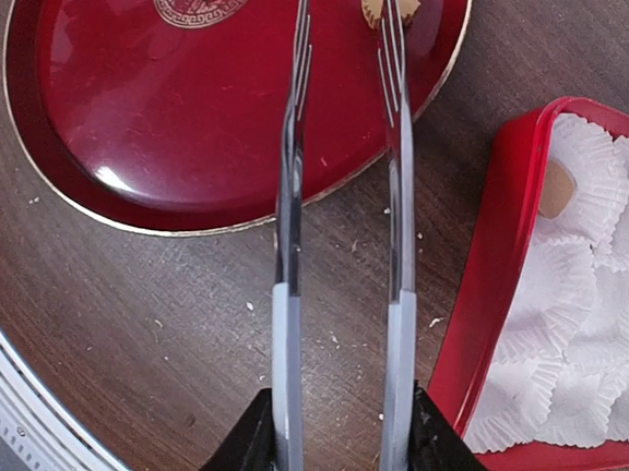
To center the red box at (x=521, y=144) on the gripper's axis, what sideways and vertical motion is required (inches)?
right 3.1 inches, then up 2.1 inches
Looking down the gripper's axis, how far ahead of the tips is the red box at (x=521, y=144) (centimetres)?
approximately 8.3 centimetres
